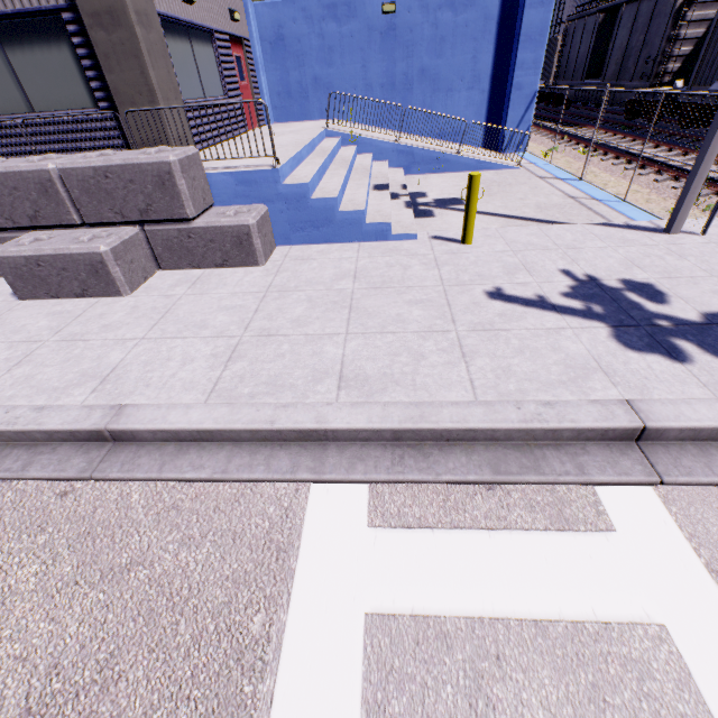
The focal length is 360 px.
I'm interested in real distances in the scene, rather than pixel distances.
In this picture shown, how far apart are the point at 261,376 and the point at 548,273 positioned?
180 inches

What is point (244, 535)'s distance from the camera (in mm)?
2861

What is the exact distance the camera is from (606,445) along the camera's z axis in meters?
3.23

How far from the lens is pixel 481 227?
7.70 m

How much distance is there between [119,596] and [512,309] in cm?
497

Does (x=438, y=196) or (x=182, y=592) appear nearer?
(x=182, y=592)

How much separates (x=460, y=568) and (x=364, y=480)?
99 centimetres

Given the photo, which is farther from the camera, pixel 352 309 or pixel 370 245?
pixel 370 245

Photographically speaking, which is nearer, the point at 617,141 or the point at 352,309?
the point at 352,309

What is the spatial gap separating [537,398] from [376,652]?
2.50 meters

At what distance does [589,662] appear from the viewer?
83.6 inches

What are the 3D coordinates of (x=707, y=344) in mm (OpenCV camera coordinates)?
(3836, -154, 3953)

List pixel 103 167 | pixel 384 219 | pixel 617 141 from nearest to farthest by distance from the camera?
pixel 103 167
pixel 384 219
pixel 617 141

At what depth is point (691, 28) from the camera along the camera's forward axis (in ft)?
47.3

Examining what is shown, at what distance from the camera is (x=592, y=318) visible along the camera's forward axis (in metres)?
4.51

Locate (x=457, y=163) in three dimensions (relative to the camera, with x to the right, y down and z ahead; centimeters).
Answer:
(326, -651, 1193)

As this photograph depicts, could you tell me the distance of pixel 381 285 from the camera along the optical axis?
5.60 metres

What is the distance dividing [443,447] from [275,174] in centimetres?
568

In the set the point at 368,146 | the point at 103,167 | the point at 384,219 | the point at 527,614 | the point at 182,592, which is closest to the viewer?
the point at 527,614

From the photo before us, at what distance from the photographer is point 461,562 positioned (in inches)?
102

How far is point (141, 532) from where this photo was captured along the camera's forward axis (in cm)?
294

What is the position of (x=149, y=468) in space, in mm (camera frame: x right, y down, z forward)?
(-1954, 1022, 3354)

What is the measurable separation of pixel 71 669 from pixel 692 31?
80.9 feet
